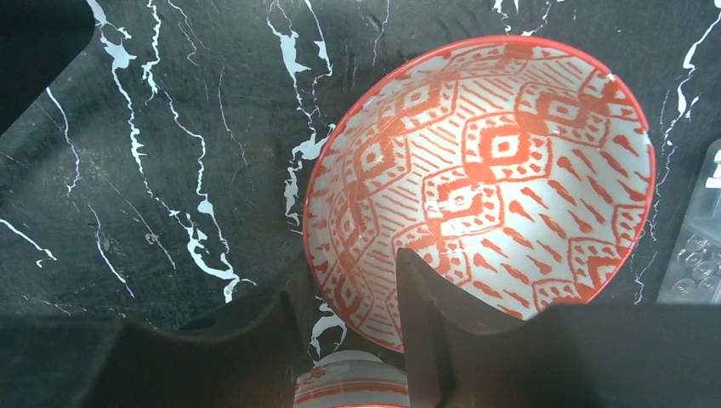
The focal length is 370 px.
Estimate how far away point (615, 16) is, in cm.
14.9
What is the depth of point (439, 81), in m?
0.127
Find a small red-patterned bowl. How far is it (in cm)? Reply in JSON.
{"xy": [484, 169], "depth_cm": 16.1}
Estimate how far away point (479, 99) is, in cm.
14.0
